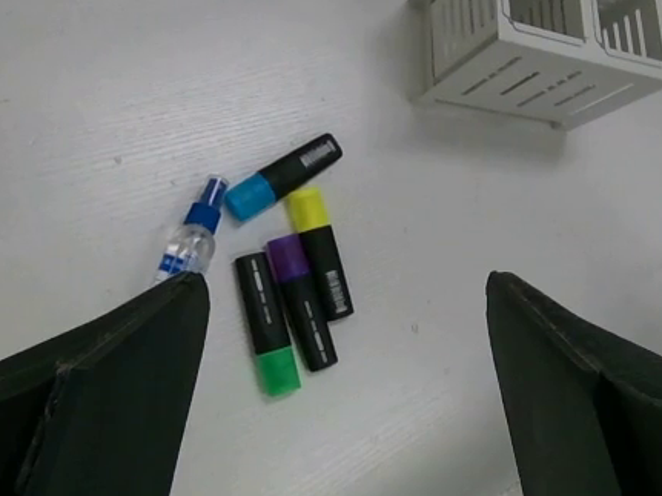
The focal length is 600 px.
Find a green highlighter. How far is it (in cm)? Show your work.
Position in the image: (260, 294)
Edge pixels: (251, 254), (282, 394)
Span in pixels = sqrt((282 - 251)**2 + (394 - 254)**2) = 143 px
Physical span ~ 10.4 cm
Depth = focal length * physical span / span in pixels = 600 * 10.4 / 143 = 43.6 cm
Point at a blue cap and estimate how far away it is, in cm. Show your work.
Position in the image: (252, 194)
Edge pixels: (231, 210), (269, 184)
Span in pixels = sqrt((269 - 231)**2 + (210 - 184)**2) = 46 px
Physical span ~ 3.4 cm
Depth = focal length * physical span / span in pixels = 600 * 3.4 / 46 = 44.3 cm
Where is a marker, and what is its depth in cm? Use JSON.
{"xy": [294, 169], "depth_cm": 46.4}
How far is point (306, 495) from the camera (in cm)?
43.5
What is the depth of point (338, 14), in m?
0.528
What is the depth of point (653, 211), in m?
0.657
